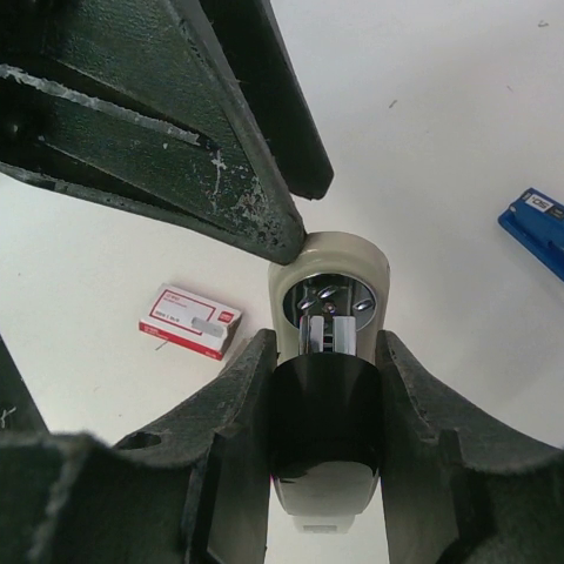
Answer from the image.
longest side of the box seen at (189, 320) (centimetres) = 7
estimated width of the box seen at (189, 320) (centimetres) = 4
the box seen at (189, 320) z distance from camera (centimetres) = 38
